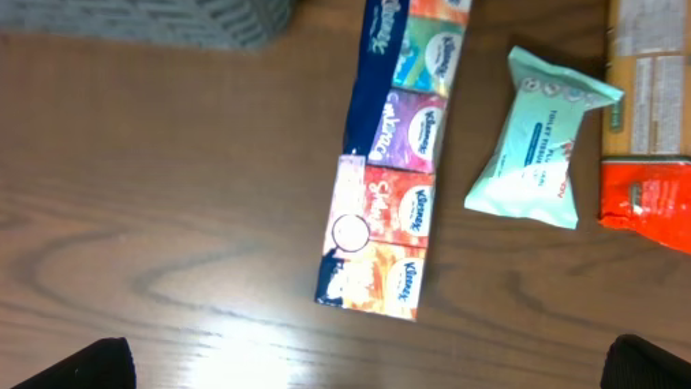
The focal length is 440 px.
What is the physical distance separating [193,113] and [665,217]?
15.14 inches

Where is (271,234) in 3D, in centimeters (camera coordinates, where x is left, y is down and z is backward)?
(6.1, 3.4, -37.5)

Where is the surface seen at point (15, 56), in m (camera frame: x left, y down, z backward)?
(0.270, -0.113, -0.381)

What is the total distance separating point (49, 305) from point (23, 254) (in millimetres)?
48

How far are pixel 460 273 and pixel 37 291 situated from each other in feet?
1.175

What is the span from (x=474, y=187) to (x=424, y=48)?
0.117 m

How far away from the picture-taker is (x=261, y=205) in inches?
14.75

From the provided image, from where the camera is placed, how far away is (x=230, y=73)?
1.229 ft

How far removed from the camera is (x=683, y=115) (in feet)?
1.057

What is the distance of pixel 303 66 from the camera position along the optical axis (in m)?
0.372

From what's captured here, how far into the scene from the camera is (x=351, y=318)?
1.221ft

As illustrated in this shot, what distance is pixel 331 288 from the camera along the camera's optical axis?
322 millimetres

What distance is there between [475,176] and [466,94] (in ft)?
0.224

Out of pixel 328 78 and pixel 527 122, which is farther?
pixel 328 78

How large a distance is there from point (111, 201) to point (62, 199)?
0.135ft

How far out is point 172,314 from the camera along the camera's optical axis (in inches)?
14.91

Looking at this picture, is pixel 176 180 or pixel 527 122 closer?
pixel 527 122

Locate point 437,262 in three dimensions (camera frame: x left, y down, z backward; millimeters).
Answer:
(-78, 58, -368)

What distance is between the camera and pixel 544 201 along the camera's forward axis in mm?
328

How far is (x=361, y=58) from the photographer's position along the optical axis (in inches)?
12.31
